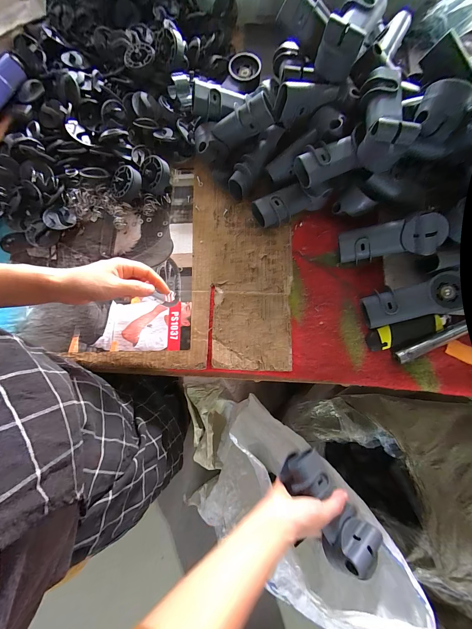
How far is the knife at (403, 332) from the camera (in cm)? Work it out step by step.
Opposite edges: (365, 342), (450, 321)
Actual size parallel to the image plane ≈ 15.5 cm
Size in the image = √((450 − 365)² + (342 − 321)²) = 88 px
Focal length ≈ 250 px
Depth = focal length × actual size ÷ size in the image = 250 × 15.5 ÷ 88 = 44.0 cm
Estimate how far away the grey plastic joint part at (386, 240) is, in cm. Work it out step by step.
Opposite edges: (338, 247), (449, 231)
Actual size parallel to the image plane ≈ 19.6 cm
Size in the image = √((449 − 338)² + (247 − 231)²) = 112 px
Depth = focal length × actual size ÷ size in the image = 250 × 19.6 ÷ 112 = 43.8 cm
